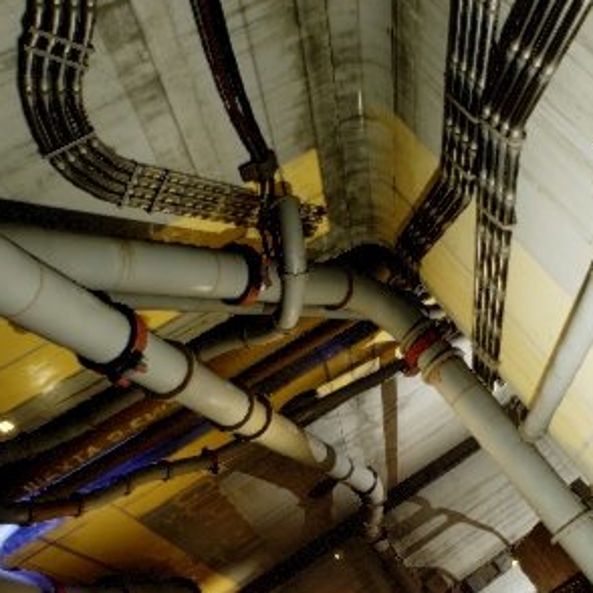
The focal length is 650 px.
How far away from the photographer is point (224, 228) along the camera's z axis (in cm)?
734

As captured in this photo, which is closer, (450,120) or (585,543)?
(450,120)

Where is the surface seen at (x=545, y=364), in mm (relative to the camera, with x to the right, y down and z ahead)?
(2541, 694, 6293)

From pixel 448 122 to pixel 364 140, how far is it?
1.75 m

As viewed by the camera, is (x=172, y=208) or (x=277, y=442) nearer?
(x=172, y=208)

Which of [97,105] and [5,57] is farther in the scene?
[97,105]

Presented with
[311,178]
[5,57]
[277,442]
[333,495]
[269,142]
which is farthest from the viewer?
[333,495]

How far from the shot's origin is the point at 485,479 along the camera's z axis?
60.4 feet

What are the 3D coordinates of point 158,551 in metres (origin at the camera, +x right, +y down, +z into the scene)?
(-2.72, 5.09, 12.48)

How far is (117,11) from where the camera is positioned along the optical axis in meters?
5.30

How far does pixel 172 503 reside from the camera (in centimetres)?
1130

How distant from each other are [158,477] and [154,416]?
145 cm

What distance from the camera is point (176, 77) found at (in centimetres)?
588

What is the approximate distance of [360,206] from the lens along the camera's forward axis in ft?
27.0

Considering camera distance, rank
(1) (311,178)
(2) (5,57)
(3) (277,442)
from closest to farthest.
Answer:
(2) (5,57) < (1) (311,178) < (3) (277,442)

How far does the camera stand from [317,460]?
10.1m

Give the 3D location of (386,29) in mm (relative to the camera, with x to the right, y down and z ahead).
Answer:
(839, -2256, 6181)

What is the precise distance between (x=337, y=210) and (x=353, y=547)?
508 inches

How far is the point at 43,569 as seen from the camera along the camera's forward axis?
1047 centimetres

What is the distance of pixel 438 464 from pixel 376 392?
7.34 metres

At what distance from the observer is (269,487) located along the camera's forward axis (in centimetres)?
1320

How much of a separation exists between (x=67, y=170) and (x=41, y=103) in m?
0.59

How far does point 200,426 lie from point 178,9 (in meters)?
6.40
